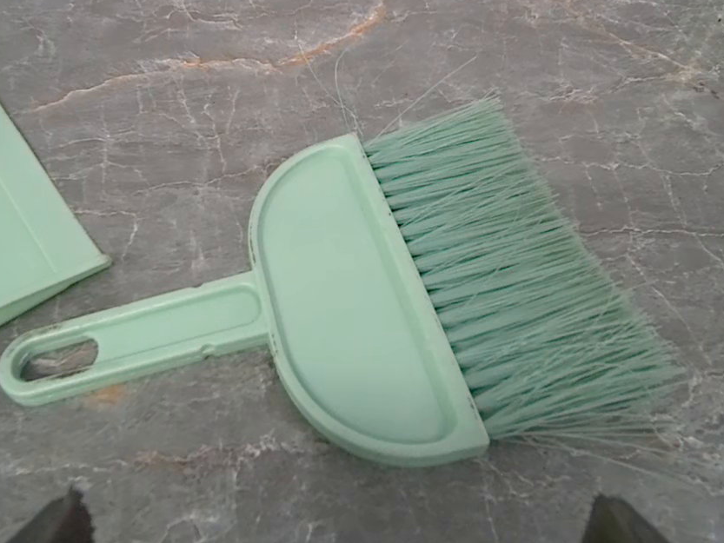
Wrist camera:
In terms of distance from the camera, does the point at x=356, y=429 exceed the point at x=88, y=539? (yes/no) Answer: yes
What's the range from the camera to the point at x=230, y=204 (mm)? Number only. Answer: 223
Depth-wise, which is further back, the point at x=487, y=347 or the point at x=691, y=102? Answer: point at x=691, y=102
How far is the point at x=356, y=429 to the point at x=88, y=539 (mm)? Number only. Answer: 86
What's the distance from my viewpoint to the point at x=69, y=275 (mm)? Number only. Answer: 196
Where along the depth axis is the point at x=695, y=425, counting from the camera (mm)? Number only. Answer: 188
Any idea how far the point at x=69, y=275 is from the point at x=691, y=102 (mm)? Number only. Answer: 272
